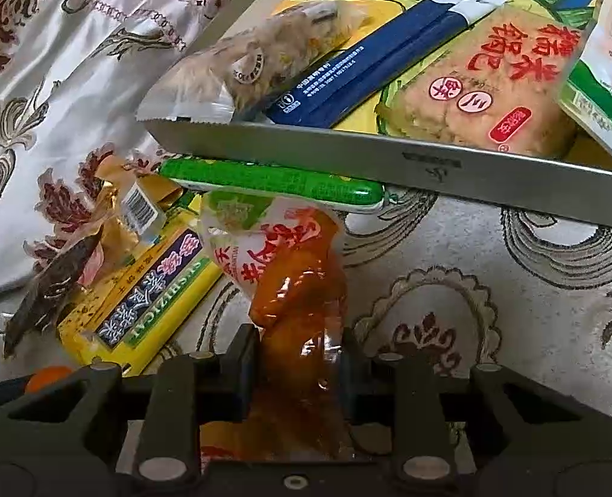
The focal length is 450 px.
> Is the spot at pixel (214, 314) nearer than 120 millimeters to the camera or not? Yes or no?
no
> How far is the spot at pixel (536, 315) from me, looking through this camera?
about 148 millimeters
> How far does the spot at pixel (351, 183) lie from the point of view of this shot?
about 210 millimeters
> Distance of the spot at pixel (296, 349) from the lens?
about 119 millimeters
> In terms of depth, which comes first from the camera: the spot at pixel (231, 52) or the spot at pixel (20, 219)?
the spot at pixel (231, 52)
